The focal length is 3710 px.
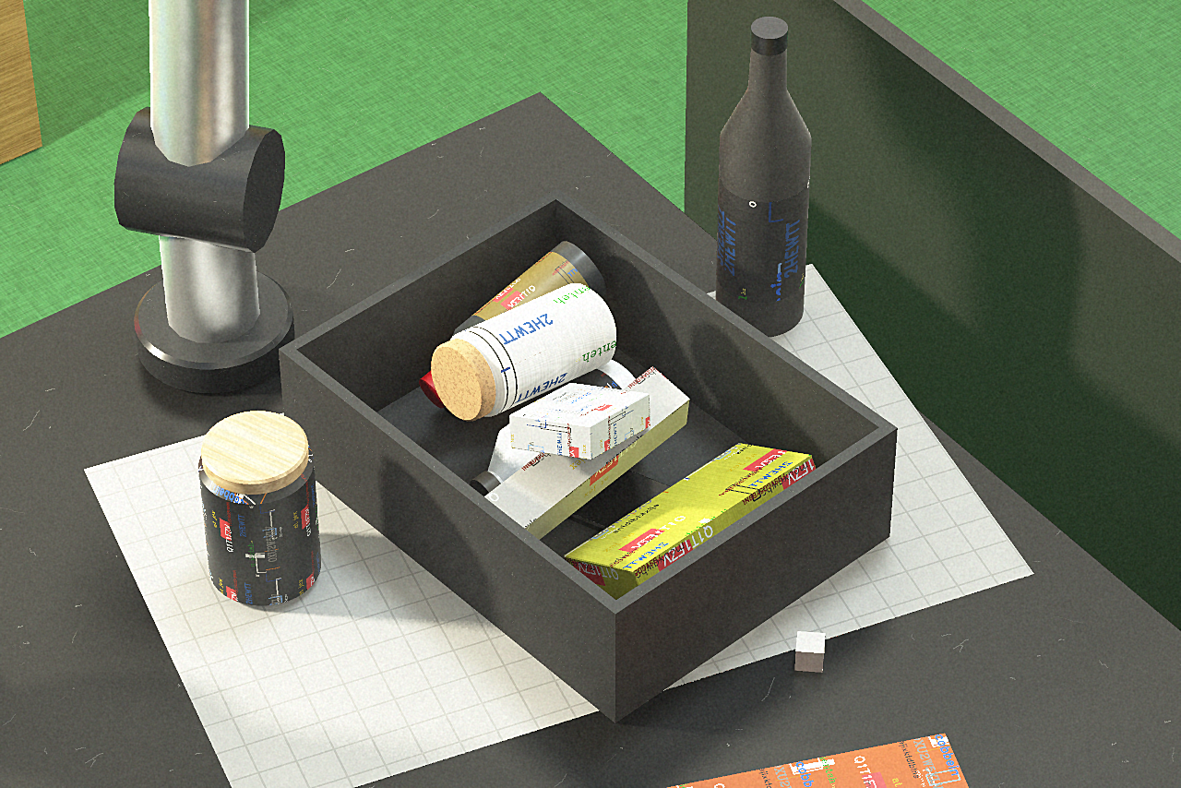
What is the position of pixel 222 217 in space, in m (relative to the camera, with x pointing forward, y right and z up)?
(2.995, -0.297, 0.143)

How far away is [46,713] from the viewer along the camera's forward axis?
9.356 ft

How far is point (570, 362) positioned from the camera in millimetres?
2957

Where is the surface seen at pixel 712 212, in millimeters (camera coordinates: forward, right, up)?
(3622, 119, 177)

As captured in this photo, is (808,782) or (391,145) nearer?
(808,782)

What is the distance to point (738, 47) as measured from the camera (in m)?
3.453

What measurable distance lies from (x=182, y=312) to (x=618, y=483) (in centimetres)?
39.8

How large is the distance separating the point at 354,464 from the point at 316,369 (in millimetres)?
83

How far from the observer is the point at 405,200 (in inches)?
130.11

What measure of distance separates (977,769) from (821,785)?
0.129 metres

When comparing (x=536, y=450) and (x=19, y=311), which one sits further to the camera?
(x=19, y=311)

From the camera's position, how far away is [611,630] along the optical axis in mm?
2777

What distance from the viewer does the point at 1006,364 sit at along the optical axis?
10.829 feet

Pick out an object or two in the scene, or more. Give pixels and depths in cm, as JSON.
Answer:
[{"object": "block", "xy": [809, 651], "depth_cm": 286.7}]

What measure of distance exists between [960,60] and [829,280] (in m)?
1.074

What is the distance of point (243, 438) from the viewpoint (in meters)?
2.876

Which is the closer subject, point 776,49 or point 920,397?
point 776,49

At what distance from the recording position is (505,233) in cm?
309.2
